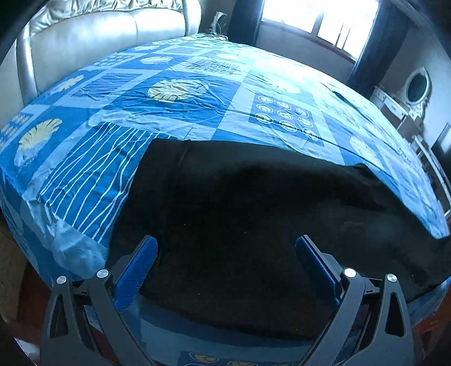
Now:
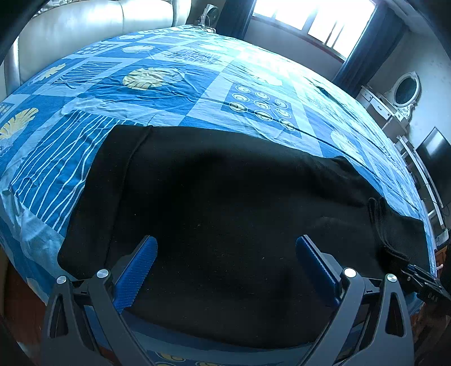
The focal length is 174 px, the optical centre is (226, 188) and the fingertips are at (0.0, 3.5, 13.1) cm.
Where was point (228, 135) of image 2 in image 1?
[260, 148]
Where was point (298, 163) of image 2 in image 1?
[323, 173]
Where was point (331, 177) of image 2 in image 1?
[353, 184]
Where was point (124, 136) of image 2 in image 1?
[164, 150]
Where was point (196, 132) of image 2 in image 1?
[233, 145]
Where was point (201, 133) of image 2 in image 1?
[237, 147]
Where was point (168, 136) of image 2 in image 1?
[210, 152]
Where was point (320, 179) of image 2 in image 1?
[343, 187]
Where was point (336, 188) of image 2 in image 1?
[358, 194]
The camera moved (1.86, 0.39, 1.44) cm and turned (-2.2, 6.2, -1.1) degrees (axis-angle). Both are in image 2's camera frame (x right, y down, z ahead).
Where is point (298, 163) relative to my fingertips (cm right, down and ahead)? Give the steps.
Same point in image 1: (323, 173)
Lens distortion: too large to triangulate
Depth ≈ 17.5 cm
Right of the camera ≈ 7.9 cm
Down from the camera ≈ -2.7 cm
From the fingertips = (right, down, depth) - fingertips = (7.9, -2.7, 17.5) - (0.0, 3.5, 13.1) = (7.9, -6.2, 4.4) cm
Between the fingers? no
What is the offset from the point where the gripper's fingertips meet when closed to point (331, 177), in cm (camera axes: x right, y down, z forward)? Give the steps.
Same point in image 1: (353, 184)
Lens distortion: too large to triangulate
Depth ≈ 19.2 cm
Right of the camera ≈ 13.4 cm
Down from the camera ≈ -1.5 cm
From the fingertips = (right, down, depth) - fingertips = (13.4, -1.5, 19.2) - (0.0, 3.5, 13.1) = (13.4, -5.0, 6.1) cm
Between the fingers? no
